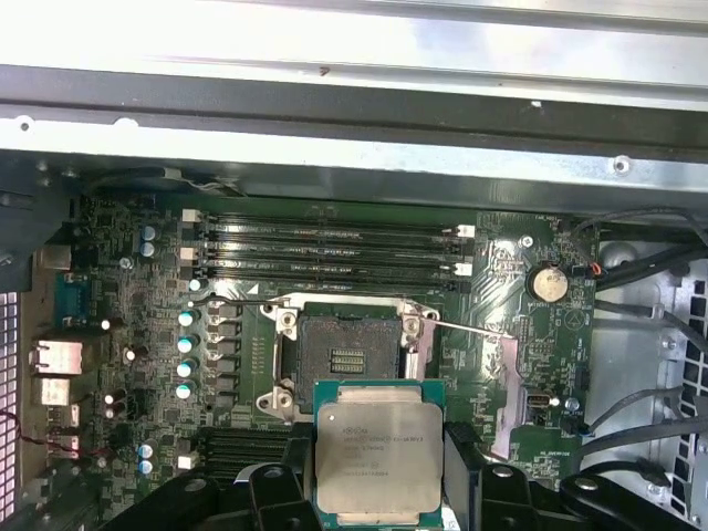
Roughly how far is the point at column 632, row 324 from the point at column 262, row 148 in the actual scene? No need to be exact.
Around 270 mm

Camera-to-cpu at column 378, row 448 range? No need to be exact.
Around 149 mm

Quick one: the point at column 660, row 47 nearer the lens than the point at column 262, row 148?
No

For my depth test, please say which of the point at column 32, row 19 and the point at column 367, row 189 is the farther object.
The point at column 32, row 19

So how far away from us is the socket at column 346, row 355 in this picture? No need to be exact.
Around 253 mm

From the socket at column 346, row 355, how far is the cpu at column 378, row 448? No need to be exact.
Around 106 mm

